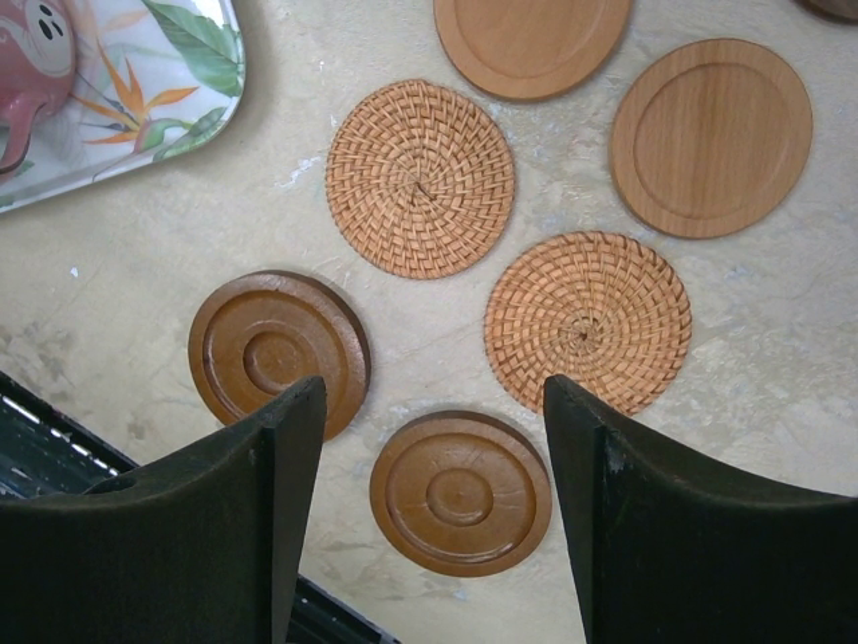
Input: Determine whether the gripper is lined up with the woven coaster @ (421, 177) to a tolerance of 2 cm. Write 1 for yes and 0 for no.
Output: 0
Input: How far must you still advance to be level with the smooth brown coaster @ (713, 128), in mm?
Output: about 145 mm
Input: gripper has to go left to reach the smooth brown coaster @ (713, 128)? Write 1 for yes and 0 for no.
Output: 0
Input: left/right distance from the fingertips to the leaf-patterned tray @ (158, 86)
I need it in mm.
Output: 147 mm to the left
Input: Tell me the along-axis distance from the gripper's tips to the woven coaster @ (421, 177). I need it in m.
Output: about 0.149 m
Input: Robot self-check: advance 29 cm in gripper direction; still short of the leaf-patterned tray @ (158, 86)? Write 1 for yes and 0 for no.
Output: 0
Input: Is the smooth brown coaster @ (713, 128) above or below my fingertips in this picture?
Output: above
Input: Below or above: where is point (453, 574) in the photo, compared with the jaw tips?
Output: below
